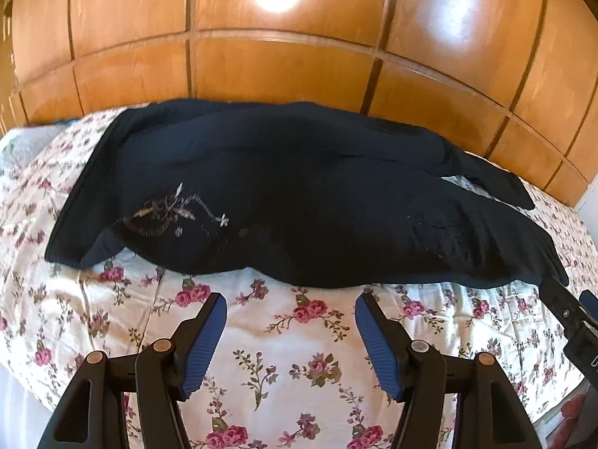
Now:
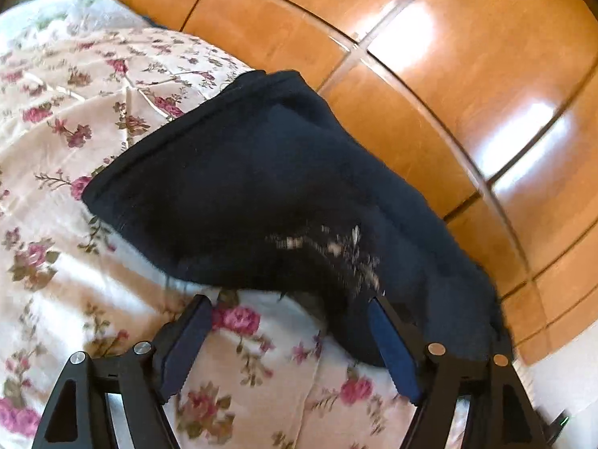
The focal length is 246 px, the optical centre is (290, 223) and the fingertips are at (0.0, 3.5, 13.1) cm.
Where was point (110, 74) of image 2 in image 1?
[43, 193]
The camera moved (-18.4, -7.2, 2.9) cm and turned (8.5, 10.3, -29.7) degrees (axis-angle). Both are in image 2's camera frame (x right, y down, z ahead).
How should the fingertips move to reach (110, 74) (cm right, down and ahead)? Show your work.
Same point in image 1: (43, 193)
Lens distortion: too large to triangulate
Estimated depth ≈ 14.8 cm
Right of the camera ≈ -16.6 cm
Down from the camera ≈ -13.7 cm
From the fingertips = (right, down, depth) − fingertips = (-16.6, -13.7, 14.8) − (0.0, 3.5, 13.1) = (-16.6, -17.2, 1.7) cm
Would the fingertips close on that exact spot? no
